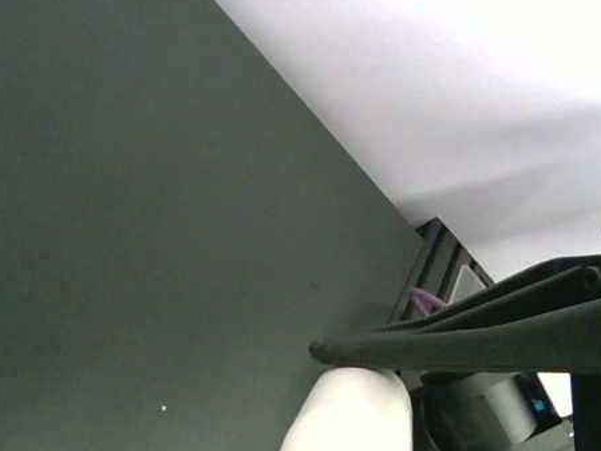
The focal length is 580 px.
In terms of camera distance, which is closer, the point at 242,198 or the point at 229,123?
the point at 242,198

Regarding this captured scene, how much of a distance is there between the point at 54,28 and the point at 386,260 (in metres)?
0.367

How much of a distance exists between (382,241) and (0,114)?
37.3 centimetres

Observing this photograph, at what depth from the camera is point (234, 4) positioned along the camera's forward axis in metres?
0.689

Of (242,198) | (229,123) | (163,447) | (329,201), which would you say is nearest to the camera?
(163,447)

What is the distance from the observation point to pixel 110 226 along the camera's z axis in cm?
40.8

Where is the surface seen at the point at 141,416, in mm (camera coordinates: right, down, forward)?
(-98, 119, 356)

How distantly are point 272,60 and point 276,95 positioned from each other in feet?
0.356

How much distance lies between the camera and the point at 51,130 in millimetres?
415

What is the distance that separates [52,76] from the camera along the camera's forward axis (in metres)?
0.439

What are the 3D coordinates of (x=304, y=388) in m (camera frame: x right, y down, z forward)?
(0.003, 0.128, 0.451)

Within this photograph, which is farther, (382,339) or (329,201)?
(329,201)

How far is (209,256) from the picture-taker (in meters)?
0.453

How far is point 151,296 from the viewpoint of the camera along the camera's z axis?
15.84 inches

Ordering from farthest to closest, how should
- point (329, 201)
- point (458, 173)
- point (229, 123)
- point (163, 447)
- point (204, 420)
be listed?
point (458, 173) → point (329, 201) → point (229, 123) → point (204, 420) → point (163, 447)

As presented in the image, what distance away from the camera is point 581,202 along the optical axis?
0.648 m

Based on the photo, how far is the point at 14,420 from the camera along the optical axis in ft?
1.016

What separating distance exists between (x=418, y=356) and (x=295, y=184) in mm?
444

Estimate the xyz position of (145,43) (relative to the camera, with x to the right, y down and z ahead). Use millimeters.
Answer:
(-137, -160, 524)

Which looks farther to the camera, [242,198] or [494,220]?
[494,220]

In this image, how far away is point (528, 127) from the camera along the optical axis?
2.058 feet

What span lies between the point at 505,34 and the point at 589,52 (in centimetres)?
8.2

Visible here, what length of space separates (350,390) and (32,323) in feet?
0.917
